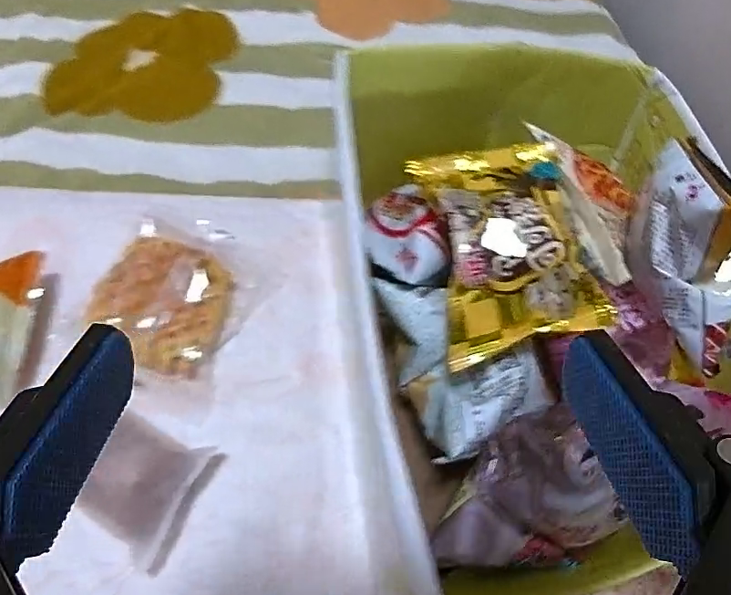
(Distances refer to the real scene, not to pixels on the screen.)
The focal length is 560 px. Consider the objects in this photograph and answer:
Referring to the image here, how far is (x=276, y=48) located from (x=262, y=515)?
0.661 meters

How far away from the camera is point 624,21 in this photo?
115.5cm

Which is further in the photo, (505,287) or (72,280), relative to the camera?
(72,280)

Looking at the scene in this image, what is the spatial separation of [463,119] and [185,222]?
0.684 ft

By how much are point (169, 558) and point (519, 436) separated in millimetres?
200

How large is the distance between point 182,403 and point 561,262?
229 millimetres

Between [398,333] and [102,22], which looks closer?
[398,333]

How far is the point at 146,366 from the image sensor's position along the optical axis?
321mm

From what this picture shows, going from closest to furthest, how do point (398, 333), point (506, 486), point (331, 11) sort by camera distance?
point (506, 486), point (398, 333), point (331, 11)

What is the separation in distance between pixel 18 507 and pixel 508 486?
0.199m

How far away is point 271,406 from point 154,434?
73 millimetres

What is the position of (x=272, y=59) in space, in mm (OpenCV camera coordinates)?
(-132, -333, 735)

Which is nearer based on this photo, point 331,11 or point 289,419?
point 289,419

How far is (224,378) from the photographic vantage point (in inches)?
13.29

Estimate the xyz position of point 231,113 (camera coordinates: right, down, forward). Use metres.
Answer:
(-0.172, -0.232, 0.676)

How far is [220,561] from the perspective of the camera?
0.286 m

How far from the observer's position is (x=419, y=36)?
80.5 centimetres

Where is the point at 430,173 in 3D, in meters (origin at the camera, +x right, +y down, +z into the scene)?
(0.035, -0.066, 0.296)

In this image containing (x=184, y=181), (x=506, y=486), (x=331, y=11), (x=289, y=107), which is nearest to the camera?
(x=506, y=486)

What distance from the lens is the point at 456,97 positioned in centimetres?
35.4

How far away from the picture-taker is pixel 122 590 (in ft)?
0.872

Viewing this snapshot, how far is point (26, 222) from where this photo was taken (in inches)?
14.10

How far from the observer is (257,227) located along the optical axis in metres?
0.391
